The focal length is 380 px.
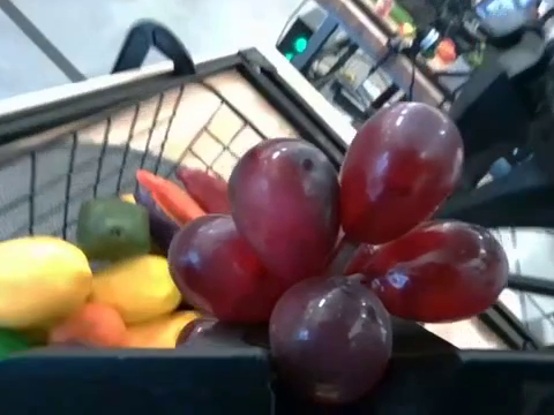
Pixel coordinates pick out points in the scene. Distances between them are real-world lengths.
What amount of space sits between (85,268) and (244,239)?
15.9 cm

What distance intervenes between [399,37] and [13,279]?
5.851 ft

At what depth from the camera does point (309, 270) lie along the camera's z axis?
7.6cm

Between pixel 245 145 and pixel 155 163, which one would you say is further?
pixel 245 145

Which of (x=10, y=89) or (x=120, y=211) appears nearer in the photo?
(x=120, y=211)

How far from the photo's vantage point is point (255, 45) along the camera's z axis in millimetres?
707

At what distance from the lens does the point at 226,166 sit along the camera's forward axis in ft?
1.523

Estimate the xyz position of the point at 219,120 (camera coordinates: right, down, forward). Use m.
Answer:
(-0.078, -0.119, 0.512)

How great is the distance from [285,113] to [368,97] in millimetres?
2591

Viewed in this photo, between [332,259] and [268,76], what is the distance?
2.097 ft

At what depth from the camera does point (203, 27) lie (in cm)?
242.1

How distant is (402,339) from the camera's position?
6.2 centimetres

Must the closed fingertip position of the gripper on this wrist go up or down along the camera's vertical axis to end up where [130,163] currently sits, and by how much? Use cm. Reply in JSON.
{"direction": "up", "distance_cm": 6.5}

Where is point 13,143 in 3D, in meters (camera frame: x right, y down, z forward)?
(-0.230, -0.056, 0.319)

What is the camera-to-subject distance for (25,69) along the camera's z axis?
141.1cm

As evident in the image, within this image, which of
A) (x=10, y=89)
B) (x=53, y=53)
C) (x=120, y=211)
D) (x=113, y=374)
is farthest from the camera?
(x=53, y=53)

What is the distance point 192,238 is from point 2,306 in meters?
0.164

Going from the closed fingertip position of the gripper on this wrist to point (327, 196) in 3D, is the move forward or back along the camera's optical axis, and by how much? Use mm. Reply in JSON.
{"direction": "back", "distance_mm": 33}

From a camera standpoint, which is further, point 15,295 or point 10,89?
point 10,89

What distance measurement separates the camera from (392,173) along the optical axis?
2.89 inches

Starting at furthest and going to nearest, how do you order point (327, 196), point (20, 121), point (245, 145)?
point (245, 145) → point (20, 121) → point (327, 196)

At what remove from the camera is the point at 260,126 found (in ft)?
1.896

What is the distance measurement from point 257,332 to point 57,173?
12.90 inches

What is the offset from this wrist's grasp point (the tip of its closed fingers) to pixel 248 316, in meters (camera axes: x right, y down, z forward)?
(-0.013, 0.000, -0.040)

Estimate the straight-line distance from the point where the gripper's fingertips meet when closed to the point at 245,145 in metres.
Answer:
0.419

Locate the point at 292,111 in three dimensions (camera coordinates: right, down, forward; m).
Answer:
(0.027, -0.164, 0.641)

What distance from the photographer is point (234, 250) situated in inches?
3.14
